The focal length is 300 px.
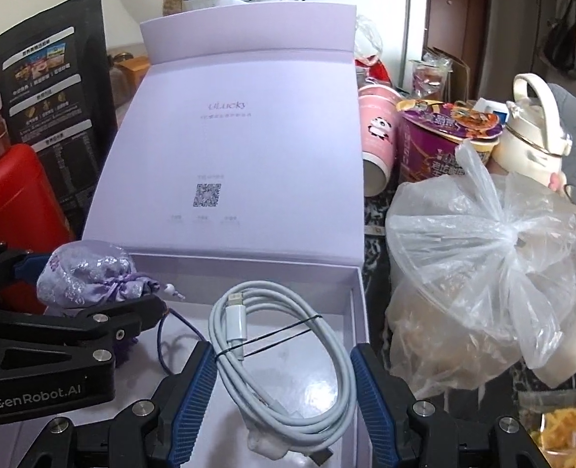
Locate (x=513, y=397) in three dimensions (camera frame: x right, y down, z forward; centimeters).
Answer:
(17.9, 12.1, 16.5)

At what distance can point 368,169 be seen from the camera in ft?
1.07

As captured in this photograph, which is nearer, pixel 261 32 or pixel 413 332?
pixel 413 332

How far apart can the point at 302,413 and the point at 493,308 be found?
0.13 meters

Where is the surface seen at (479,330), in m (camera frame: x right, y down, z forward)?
(0.097, 0.045, 0.125)

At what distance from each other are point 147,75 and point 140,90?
25mm

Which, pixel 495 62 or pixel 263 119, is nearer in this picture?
pixel 263 119

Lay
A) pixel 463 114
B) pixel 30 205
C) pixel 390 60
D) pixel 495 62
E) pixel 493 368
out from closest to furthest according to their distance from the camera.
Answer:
pixel 493 368
pixel 30 205
pixel 463 114
pixel 390 60
pixel 495 62

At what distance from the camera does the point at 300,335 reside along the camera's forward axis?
215mm

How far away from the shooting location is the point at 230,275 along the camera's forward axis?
0.21m

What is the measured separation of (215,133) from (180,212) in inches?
2.86

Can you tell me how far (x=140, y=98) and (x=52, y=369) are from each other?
0.913 ft

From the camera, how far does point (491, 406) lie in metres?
0.16

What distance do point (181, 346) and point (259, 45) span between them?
29.2cm

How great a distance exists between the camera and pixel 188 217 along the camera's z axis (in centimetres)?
21.1

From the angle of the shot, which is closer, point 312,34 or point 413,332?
point 413,332

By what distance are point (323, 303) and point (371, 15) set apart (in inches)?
31.34

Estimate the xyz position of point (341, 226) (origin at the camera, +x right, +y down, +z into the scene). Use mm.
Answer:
(36, -6, 202)

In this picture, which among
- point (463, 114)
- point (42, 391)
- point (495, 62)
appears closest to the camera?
point (42, 391)

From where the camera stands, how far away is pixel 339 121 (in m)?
0.23

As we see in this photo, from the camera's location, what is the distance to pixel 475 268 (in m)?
0.14

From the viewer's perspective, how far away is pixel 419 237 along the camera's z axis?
0.17 m

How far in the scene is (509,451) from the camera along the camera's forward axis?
0.05m
